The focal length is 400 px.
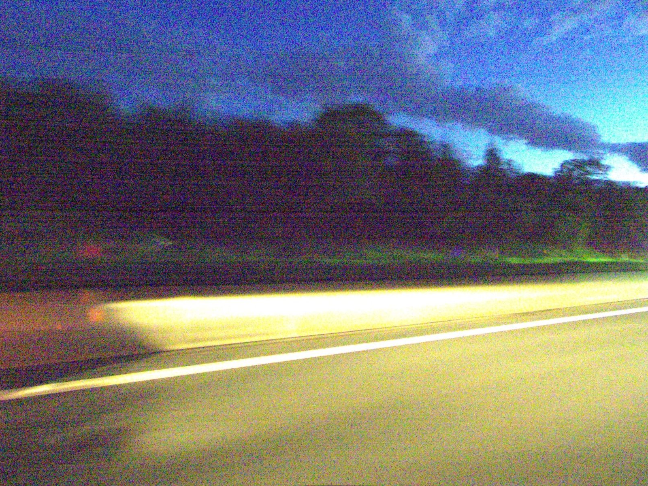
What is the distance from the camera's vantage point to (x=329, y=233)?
113 feet

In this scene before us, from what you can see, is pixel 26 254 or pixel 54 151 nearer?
pixel 26 254

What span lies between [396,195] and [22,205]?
2819 cm

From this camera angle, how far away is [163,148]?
1191 inches

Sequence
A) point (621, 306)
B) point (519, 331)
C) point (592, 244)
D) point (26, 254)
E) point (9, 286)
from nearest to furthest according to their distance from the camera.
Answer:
point (9, 286) < point (519, 331) < point (621, 306) < point (26, 254) < point (592, 244)

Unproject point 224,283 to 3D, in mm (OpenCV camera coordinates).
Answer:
(-1620, 640, 6573)

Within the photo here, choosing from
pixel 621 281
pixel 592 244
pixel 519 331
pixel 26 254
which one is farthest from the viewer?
pixel 592 244

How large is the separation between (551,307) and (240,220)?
24.2m

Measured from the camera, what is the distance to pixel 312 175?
112 feet

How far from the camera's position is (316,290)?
6976mm

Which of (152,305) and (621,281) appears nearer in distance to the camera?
(152,305)

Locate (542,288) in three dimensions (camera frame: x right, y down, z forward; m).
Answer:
(5.65, 1.12, 10.12)

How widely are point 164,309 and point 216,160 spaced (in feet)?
92.5

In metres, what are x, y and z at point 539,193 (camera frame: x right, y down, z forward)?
(30.48, -6.71, 55.26)

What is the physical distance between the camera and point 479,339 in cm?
638

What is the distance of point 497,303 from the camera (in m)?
9.11

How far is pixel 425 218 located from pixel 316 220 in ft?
35.3

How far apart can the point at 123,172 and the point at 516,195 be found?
141 ft

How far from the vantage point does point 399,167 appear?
4307 cm

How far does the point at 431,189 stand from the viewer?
151 feet

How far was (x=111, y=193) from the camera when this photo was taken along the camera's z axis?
26.4 metres

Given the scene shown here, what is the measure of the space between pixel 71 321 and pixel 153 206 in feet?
78.4

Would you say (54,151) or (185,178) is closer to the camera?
(54,151)
